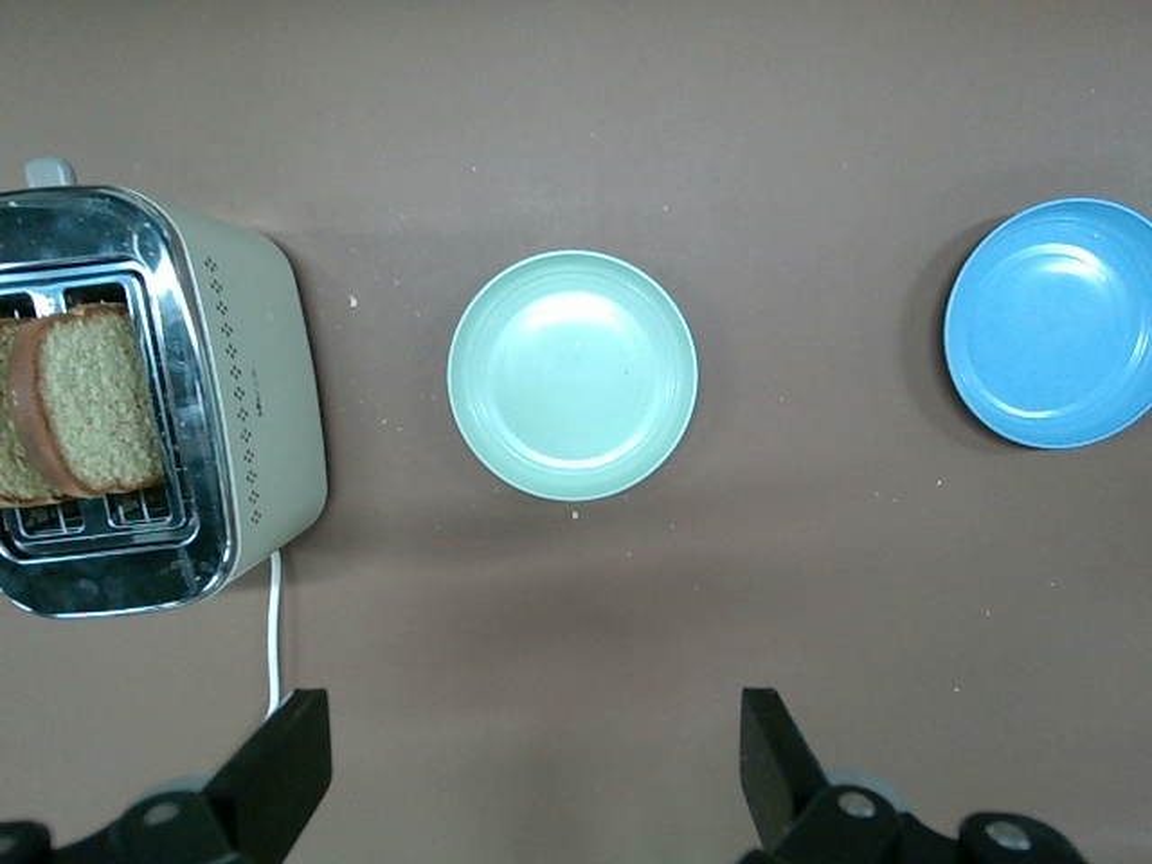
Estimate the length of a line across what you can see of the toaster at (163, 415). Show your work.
Actual size: about 23.8 cm
Opposite edges: (163, 206), (163, 609)
Size in the image = 609 - 206 = 403 px
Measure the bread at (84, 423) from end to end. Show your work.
Actual size: about 9.9 cm
Opposite edges: (61, 314), (100, 493)
Size in the image = sqrt((100 - 61)^2 + (493 - 314)^2) = 183 px
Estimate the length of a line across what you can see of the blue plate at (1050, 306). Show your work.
Actual size: about 19.7 cm
Opposite edges: (1048, 202), (1048, 447)
Size in the image = 447 - 202 = 245 px
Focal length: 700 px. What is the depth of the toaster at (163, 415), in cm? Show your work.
Depth = focal length * actual size / size in the image = 700 * 23.8 / 403 = 41.3 cm
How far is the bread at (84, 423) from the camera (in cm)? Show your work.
Depth = focal length * actual size / size in the image = 700 * 9.9 / 183 = 37.9 cm
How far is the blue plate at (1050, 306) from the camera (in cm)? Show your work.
Depth = focal length * actual size / size in the image = 700 * 19.7 / 245 = 56.3 cm
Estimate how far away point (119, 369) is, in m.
0.390
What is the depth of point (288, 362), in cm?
51.5
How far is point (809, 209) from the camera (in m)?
0.563
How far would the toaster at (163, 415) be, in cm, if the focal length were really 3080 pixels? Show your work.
Depth = focal length * actual size / size in the image = 3080 * 23.8 / 403 = 181.9 cm
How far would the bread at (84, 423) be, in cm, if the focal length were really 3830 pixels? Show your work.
Depth = focal length * actual size / size in the image = 3830 * 9.9 / 183 = 207.2 cm
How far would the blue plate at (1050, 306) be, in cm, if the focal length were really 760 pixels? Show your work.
Depth = focal length * actual size / size in the image = 760 * 19.7 / 245 = 61.1 cm
